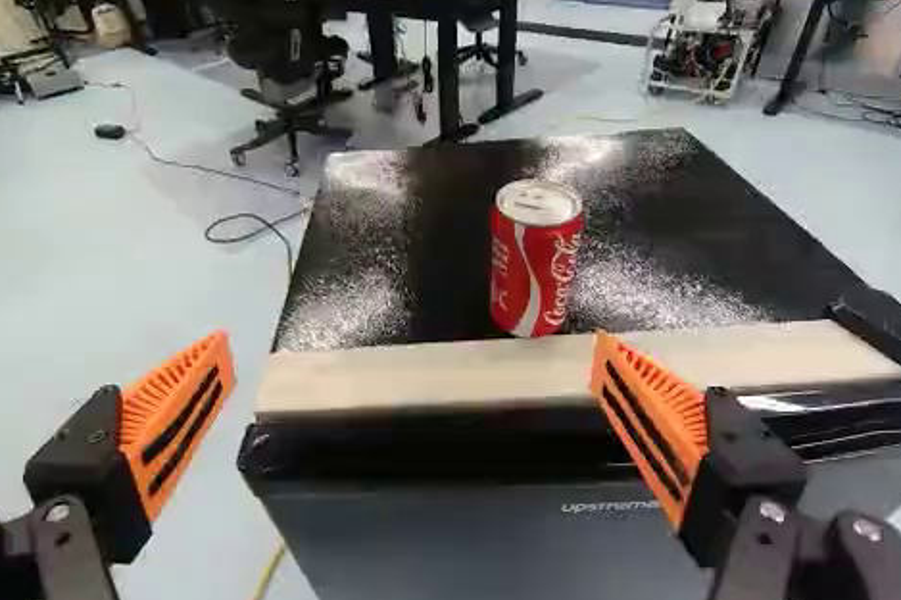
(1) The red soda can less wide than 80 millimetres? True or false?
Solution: true
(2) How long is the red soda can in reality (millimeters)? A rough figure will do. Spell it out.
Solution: one hundred thirteen millimetres
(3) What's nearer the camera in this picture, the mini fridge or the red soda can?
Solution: the red soda can
